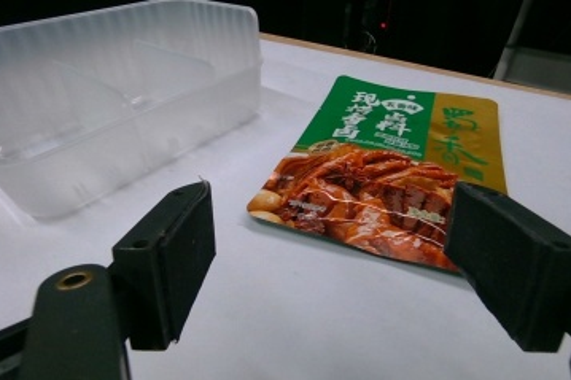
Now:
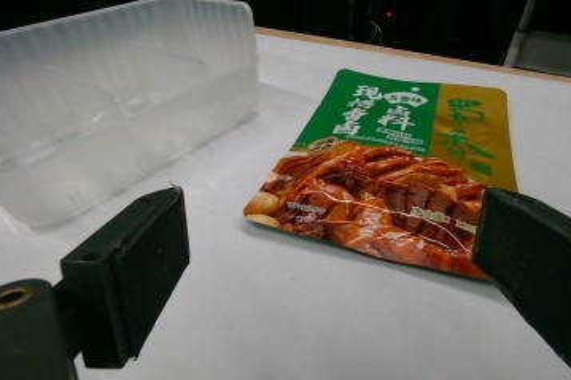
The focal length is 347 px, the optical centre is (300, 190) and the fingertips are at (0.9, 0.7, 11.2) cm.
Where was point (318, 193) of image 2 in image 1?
[319, 192]
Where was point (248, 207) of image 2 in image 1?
[252, 204]
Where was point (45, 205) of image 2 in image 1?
[50, 197]
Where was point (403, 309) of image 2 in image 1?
[399, 303]
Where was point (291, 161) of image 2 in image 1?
[293, 161]
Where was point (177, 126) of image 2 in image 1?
[181, 124]
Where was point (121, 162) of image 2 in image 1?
[126, 158]
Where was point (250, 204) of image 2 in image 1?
[253, 201]
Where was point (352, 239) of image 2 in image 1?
[351, 236]
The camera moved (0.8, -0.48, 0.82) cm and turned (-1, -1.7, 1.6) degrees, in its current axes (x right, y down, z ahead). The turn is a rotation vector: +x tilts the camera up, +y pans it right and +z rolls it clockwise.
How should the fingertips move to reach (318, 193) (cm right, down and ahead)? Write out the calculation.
Match in image 1: (319, 192)
Lens distortion: small
Corrected for the turn = (319, 192) rotated by (1, 1.7, -1.6) degrees = (329, 185)
Shift in x = 329 - 318 = 11 px
Pixels from centre = 329 - 300 = 29 px
Depth = (focal length * move right - pixels from centre * move ahead) / shift = (347 * 0.8 - 29 * 0.82) / 11 = (277.6 - 23.78) / 11 = 253.82 / 11 = 23.1 cm
Right of the camera = (x - centre x) * depth / focal length = (318 - 300) * 23.1 / 347 = 1.2 cm
Down from the camera = (y - centre y) * depth / focal length = (193 - 190) * 23.1 / 347 = 0.2 cm
Offset = (right, down, depth) - fingertips = (1.2, 0.2, 23.1) - (0.9, 0.7, 11.2) = (0.3, -0.5, 11.9) cm
If I closed now, would that point be between the fingertips? no
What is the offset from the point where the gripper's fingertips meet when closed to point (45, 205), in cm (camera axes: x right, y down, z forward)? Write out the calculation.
Match in image 1: (50, 197)
Lens distortion: small
Corrected for the turn = (50, 197) rotated by (1, 1.7, -1.6) degrees = (66, 198)
Shift in x = 66 - 45 = 21 px
Pixels from centre = 66 - 300 = -234 px
Depth = (focal length * move right - pixels from centre * move ahead) / shift = (347 * 0.8 - (-234) * 0.82) / 21 = (277.6 - (-191.88)) / 21 = 469.48 / 21 = 22.4 cm
Right of the camera = (x - centre x) * depth / focal length = (45 - 300) * 22.4 / 347 = -16.5 cm
Down from the camera = (y - centre y) * depth / focal length = (205 - 190) * 22.4 / 347 = 1.0 cm
Offset = (right, down, depth) - fingertips = (-16.5, 1.0, 22.4) - (0.9, 0.7, 11.2) = (-17.4, 0.3, 11.2) cm
If I closed now, would that point be between the fingertips? no
